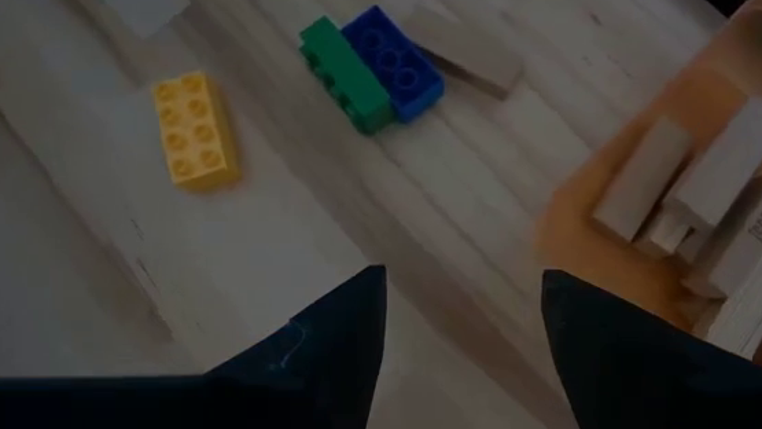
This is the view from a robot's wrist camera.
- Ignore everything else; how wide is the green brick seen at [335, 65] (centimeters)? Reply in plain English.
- The green brick seen at [335, 65] is roughly 2.5 cm across.
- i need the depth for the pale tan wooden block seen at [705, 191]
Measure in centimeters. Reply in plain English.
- From where the picture was taken, the pale tan wooden block seen at [705, 191] is about 22.4 cm away.
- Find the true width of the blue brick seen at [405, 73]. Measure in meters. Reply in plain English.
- The blue brick seen at [405, 73] has a width of 0.028 m.
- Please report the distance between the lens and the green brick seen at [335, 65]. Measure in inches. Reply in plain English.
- The camera is separated from the green brick seen at [335, 65] by 9.8 in.
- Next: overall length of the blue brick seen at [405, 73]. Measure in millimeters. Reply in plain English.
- The length of the blue brick seen at [405, 73] is about 67 mm.
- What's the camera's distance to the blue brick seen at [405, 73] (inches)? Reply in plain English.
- Seen from the camera, the blue brick seen at [405, 73] lies at a depth of 10.1 in.
